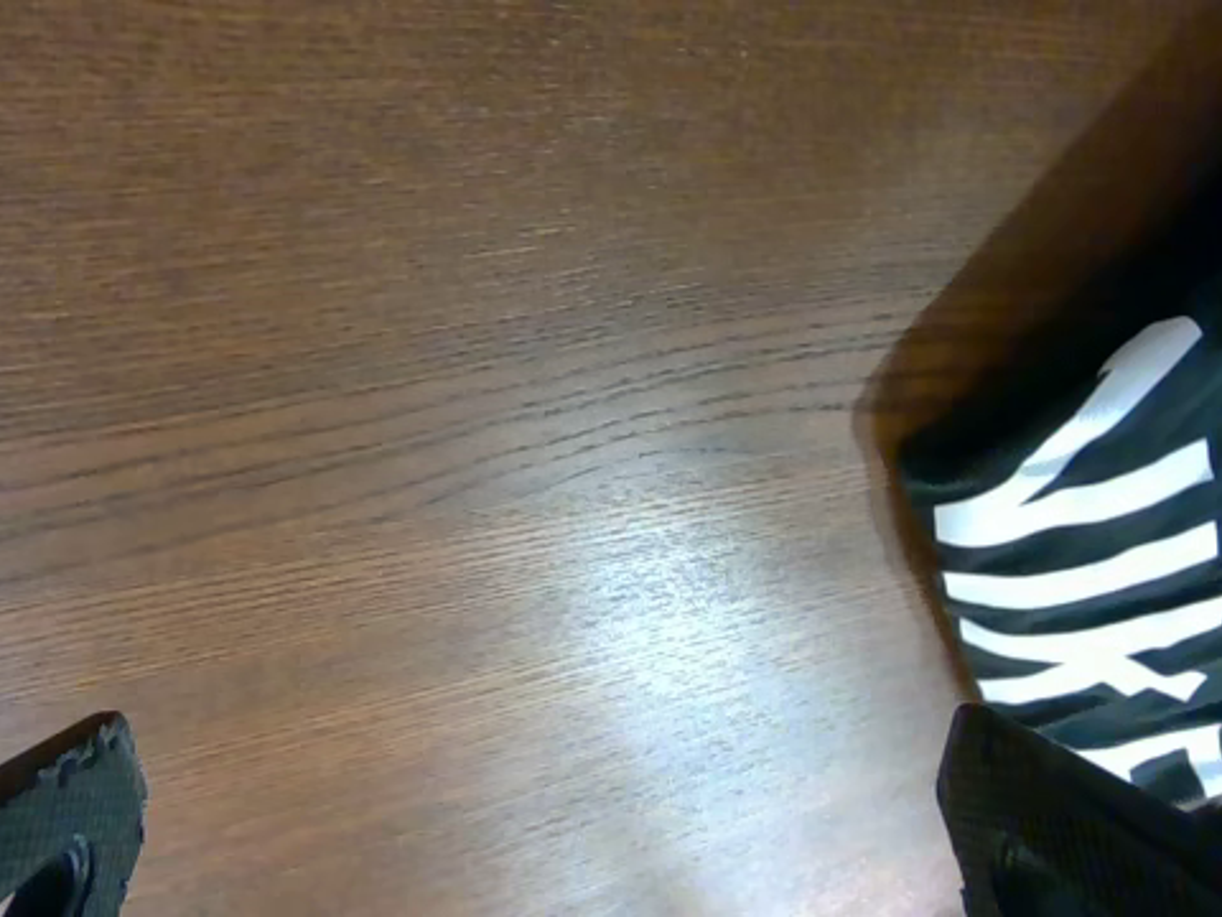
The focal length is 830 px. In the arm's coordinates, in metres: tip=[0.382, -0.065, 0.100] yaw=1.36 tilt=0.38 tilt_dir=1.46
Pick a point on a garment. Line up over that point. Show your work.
Garment: pixel (1131, 485)
Where the gripper would land: (361, 418)
Gap right in the picture ≈ 0.241 m
Gap up in the picture ≈ -0.046 m
Picture right, in the arm's axes = (cos(yaw), sin(yaw)) = (cos(1.36), sin(1.36)) = (0.209, 0.978)
Picture up, in the arm's axes = (-sin(yaw), cos(yaw)) = (-0.978, 0.209)
Move = gap right × picture right + gap up × picture up = 0.241 × (0.209, 0.978) + (-0.046) × (-0.978, 0.209) = (0.095, 0.226) m
New position = tip + move = (0.382, -0.065) + (0.095, 0.226) = (0.477, 0.161) m
Distance to move = √(0.095² + 0.226²) = 0.245 m
Lined up already (within 0.02 m)? 0.245 ≥ 0.02, so no
